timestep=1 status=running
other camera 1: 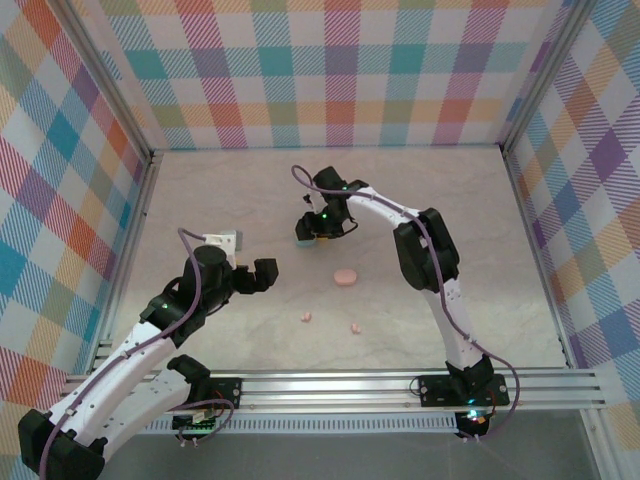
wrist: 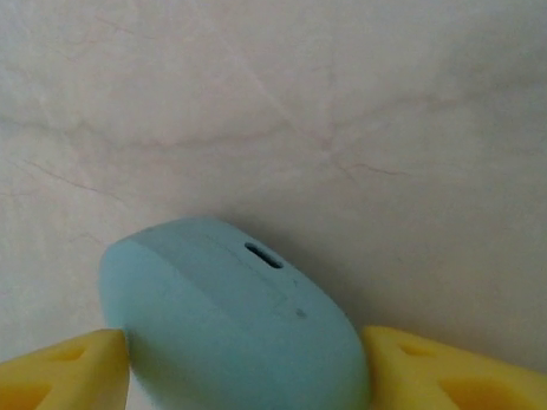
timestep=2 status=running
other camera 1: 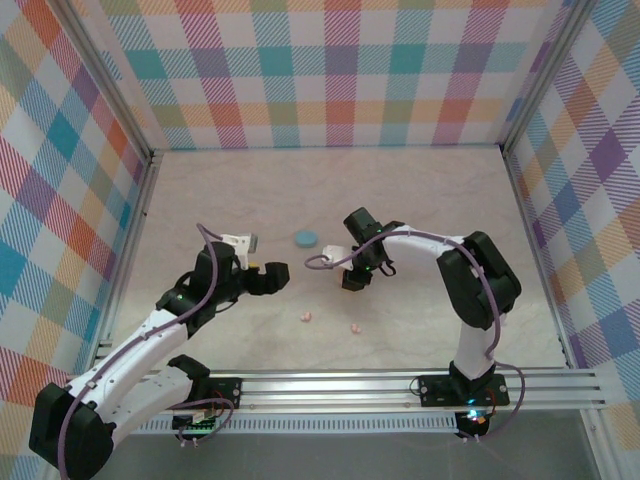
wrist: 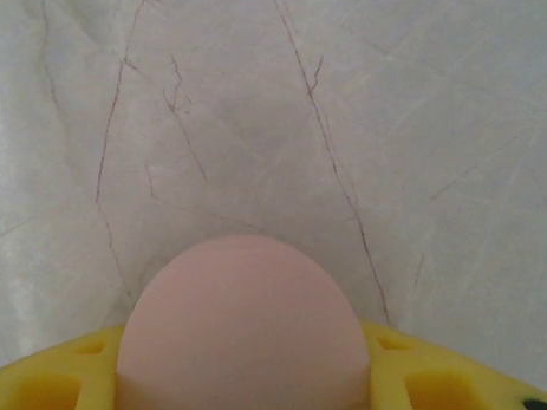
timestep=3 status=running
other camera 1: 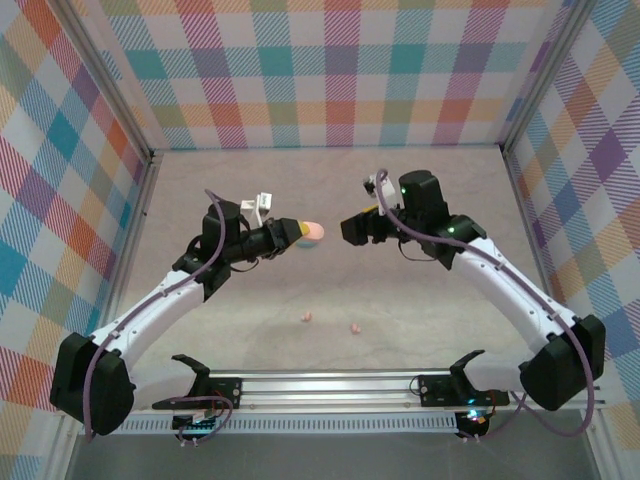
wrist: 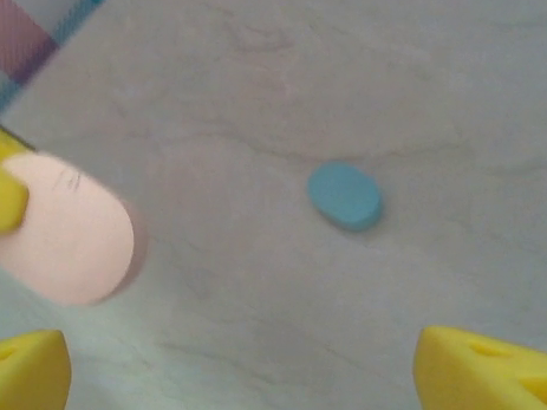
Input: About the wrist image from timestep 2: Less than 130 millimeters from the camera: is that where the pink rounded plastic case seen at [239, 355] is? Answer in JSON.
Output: {"estimate": true}
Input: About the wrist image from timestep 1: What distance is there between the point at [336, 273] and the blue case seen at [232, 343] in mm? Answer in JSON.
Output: {"estimate_mm": 31}
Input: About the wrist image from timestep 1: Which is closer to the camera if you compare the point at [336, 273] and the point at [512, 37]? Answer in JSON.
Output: {"estimate": "point at [512, 37]"}
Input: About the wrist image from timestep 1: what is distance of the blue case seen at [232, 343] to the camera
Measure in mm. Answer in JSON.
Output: {"estimate_mm": 78}
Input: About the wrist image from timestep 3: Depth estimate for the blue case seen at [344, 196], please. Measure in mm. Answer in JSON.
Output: {"estimate_mm": 353}
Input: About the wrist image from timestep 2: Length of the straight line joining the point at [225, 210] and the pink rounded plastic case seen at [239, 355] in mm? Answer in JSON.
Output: {"estimate_mm": 35}
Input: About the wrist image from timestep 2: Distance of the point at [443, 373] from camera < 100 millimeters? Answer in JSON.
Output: {"estimate": true}
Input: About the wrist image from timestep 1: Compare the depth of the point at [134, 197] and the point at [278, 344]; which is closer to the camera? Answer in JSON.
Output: {"estimate": "point at [278, 344]"}
